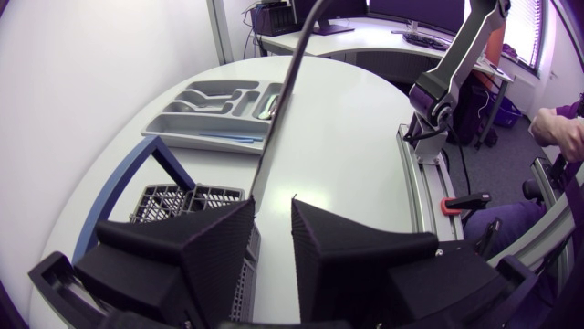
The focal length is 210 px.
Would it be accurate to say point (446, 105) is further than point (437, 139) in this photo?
No

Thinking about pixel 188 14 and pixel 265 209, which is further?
pixel 188 14

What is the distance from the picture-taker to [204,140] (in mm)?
410

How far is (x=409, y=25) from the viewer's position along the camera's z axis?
1.41 metres

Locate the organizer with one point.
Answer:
[197, 137]

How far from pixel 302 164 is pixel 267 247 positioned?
0.17m

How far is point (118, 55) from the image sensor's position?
0.53 meters

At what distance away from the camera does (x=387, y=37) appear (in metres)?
1.14

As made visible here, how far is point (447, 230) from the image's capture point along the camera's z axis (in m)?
0.22

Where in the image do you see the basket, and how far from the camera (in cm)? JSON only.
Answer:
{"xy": [178, 197], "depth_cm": 22.1}

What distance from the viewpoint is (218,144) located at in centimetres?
40.9

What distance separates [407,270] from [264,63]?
896 millimetres

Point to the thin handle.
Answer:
[284, 100]

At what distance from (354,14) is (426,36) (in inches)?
28.85

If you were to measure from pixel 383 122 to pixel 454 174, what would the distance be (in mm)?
1204

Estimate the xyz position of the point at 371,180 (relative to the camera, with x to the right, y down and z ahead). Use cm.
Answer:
(16.4, 5.8, 35.6)

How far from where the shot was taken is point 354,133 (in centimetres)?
45.4

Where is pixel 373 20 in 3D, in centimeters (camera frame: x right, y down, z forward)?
(93.0, -132.4, 168.7)

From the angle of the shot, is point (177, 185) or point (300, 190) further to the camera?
point (300, 190)

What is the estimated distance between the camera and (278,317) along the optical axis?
20.7 centimetres
